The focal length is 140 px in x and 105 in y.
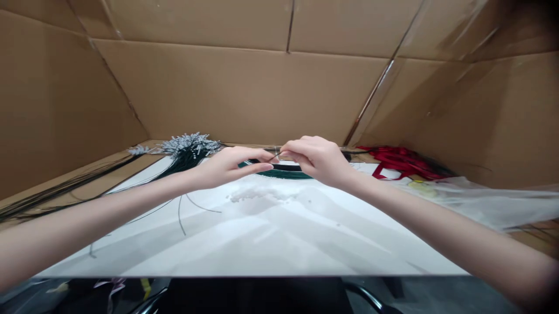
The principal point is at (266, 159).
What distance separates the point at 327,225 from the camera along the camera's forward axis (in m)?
0.287

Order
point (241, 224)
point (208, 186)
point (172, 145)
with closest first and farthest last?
point (208, 186) < point (241, 224) < point (172, 145)

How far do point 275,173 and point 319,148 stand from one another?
297 mm

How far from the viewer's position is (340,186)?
0.594ft

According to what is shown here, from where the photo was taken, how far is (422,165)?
0.524 metres

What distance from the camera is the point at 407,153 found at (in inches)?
23.87

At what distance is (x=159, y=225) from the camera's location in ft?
0.877

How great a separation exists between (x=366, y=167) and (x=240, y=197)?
48.4cm

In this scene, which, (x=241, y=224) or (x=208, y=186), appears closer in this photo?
(x=208, y=186)

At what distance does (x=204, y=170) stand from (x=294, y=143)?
0.421 ft

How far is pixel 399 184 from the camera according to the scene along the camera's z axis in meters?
0.411

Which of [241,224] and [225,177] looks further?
[241,224]

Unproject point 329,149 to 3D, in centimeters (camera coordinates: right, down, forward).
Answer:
(7.8, -1.7, 17.1)

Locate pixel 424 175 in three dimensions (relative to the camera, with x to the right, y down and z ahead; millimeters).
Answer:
(546, 73, 478)

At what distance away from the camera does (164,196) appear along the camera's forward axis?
173 millimetres

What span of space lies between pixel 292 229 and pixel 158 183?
10.09 inches

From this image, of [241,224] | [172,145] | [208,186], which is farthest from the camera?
[172,145]

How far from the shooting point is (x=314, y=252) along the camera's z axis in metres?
0.239

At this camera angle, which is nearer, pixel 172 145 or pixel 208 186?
pixel 208 186

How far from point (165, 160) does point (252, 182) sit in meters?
0.351

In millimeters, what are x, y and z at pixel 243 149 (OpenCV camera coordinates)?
(-34, -20, 199)

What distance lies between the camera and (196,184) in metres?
0.177

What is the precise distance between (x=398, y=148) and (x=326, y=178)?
2.211ft
